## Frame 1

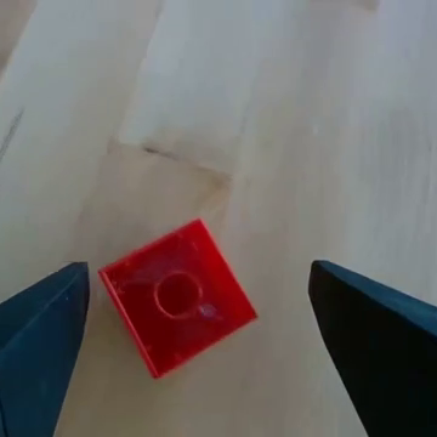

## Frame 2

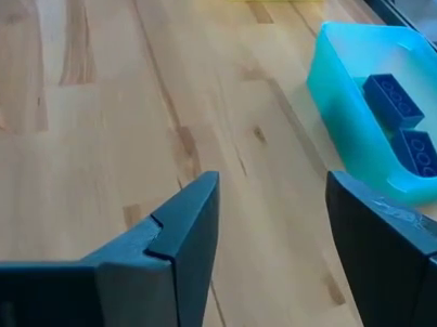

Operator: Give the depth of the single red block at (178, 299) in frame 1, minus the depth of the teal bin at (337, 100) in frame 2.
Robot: -218 mm.
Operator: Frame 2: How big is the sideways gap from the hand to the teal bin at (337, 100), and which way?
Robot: 70 mm right.
